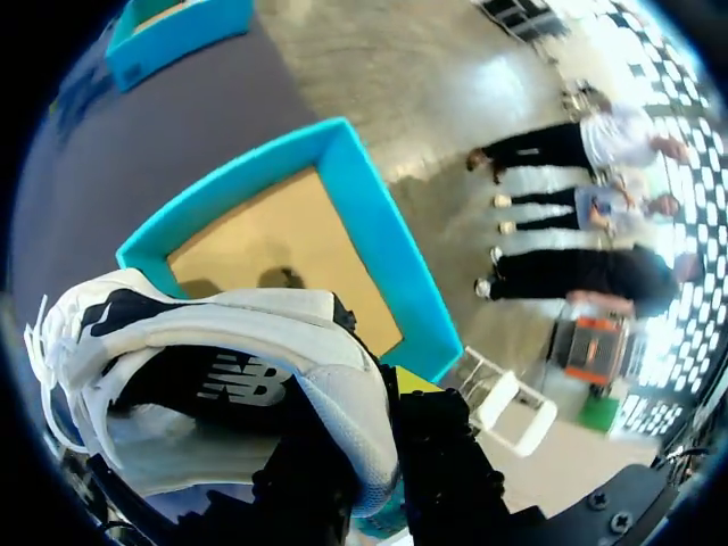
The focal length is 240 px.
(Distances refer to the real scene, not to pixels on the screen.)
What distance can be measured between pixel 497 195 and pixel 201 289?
213.3 centimetres

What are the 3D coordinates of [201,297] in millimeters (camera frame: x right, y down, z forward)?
(-267, 26, 286)

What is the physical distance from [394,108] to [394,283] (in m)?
1.478

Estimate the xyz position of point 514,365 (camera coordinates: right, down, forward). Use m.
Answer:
(1.435, 0.916, 2.146)

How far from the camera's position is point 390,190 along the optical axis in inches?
52.10

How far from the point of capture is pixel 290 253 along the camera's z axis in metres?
0.348

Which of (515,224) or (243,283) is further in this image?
(515,224)

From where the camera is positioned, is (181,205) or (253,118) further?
(253,118)

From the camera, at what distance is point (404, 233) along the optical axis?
28.1 centimetres

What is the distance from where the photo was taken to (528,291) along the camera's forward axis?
141.5 centimetres

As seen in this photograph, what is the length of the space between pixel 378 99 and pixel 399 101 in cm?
17.4

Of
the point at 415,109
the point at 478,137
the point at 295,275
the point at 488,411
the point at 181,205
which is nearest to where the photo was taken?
the point at 181,205

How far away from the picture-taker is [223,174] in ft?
0.601

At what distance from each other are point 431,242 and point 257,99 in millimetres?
1309

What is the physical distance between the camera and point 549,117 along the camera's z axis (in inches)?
104.99

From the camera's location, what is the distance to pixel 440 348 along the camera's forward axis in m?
0.366

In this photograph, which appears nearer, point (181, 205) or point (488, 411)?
point (181, 205)

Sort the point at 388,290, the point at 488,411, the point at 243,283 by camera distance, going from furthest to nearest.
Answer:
the point at 488,411 → the point at 388,290 → the point at 243,283

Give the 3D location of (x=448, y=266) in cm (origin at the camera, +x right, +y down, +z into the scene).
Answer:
(46.2, -8.8, 156.2)

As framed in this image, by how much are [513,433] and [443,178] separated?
2.332 meters

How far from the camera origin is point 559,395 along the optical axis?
290.4 centimetres

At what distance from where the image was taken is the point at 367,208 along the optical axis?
307 mm

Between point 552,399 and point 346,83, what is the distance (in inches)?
187.66
